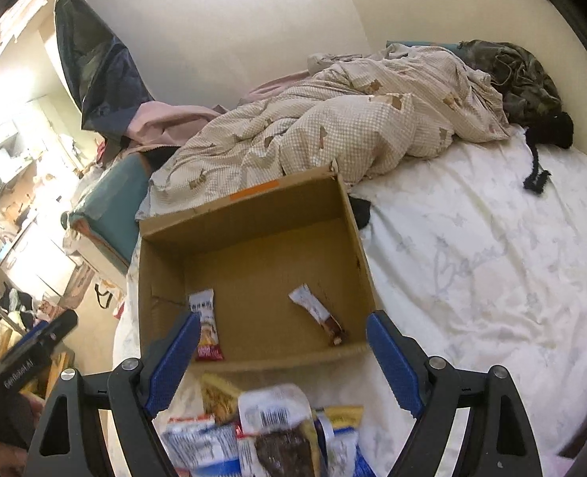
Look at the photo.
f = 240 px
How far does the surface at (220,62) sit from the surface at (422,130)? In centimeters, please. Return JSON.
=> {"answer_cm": 144.0}
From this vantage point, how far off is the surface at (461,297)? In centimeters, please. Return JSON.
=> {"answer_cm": 24.8}
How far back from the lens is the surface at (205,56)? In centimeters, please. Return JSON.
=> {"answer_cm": 118.8}
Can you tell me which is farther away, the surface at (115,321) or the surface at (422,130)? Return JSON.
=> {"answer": "surface at (115,321)"}
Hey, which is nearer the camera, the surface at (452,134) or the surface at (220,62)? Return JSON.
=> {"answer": "surface at (452,134)"}
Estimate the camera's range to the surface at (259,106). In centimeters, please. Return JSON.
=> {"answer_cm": 68.0}
